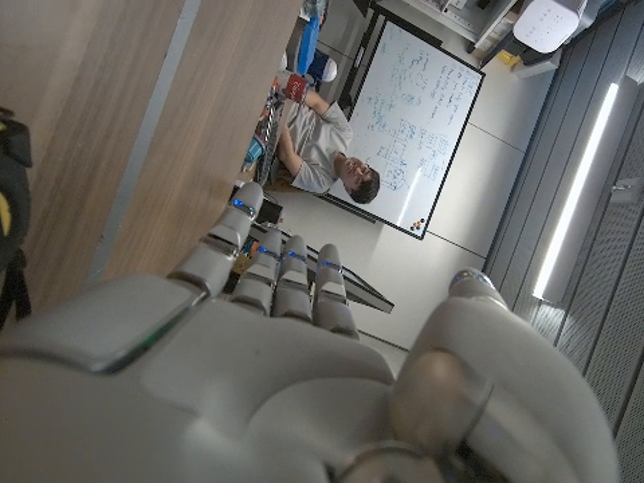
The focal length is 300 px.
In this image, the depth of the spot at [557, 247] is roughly 1.48 meters.
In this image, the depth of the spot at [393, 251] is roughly 2.12 meters.
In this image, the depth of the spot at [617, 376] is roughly 1.10 meters.
